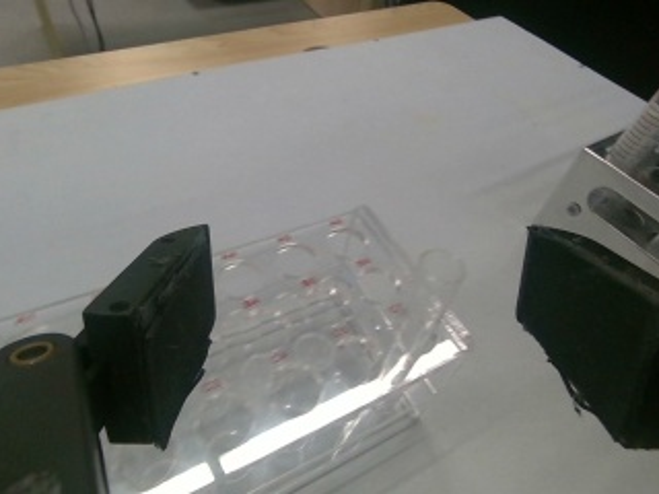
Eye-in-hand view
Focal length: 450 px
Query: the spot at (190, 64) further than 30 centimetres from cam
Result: yes
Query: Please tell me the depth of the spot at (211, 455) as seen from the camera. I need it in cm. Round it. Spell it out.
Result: thirteen centimetres
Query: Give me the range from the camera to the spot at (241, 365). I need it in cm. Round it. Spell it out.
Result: fifteen centimetres
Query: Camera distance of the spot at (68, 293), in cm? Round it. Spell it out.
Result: twenty-three centimetres
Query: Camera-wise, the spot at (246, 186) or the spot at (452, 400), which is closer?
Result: the spot at (452, 400)
